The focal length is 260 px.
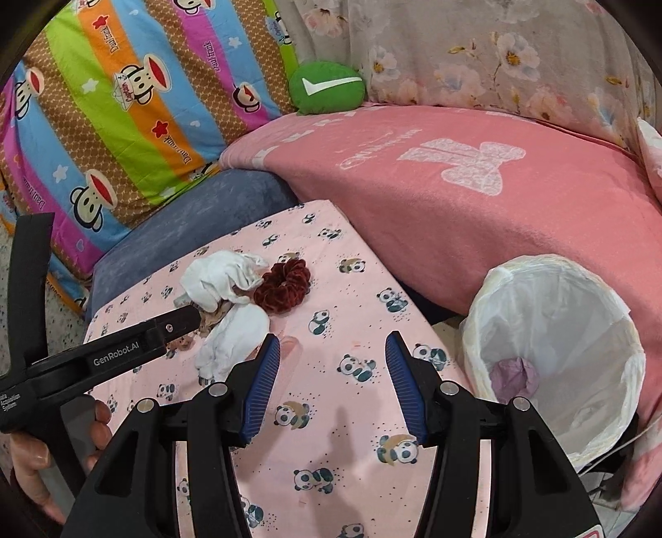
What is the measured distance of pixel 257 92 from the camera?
84.4 cm

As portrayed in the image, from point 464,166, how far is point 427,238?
15.1cm

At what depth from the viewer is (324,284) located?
0.321 metres

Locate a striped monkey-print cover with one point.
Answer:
[123,103]

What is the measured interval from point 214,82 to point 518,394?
1258 mm

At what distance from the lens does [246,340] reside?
0.254 metres

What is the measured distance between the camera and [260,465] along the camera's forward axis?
0.180 m

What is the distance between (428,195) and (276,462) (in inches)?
15.33

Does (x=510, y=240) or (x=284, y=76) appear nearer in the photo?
(x=510, y=240)

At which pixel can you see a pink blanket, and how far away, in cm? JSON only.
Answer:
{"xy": [475, 206], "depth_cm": 30.9}

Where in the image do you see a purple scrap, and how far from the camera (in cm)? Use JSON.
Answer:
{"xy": [515, 374], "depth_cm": 32.8}

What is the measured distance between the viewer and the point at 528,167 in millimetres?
343

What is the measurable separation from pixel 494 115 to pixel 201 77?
104.8 cm

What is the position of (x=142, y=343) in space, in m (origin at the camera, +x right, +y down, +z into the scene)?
(-0.095, 0.032, 0.099)

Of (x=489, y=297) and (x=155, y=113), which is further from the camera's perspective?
(x=155, y=113)

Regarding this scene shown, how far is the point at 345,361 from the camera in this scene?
9.45 inches

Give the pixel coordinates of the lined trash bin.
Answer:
(579,298)

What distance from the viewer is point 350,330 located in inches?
10.44

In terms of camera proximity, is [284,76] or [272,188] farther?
[284,76]

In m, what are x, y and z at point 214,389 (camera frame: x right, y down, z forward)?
(-0.040, 0.038, 0.076)

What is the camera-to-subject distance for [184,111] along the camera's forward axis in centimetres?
67.6
